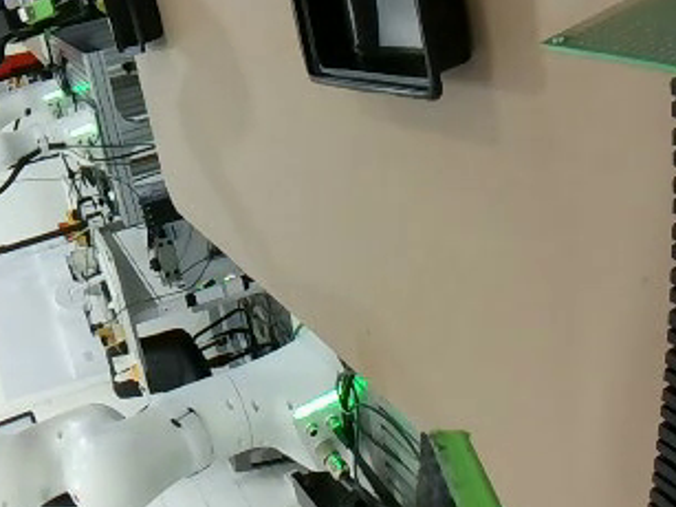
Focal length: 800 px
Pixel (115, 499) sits 90cm from the camera.
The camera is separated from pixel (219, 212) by 86cm.
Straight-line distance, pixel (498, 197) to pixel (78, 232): 268cm.
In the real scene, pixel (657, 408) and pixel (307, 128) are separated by 34cm, point to point.
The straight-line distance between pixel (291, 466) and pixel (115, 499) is 313cm.
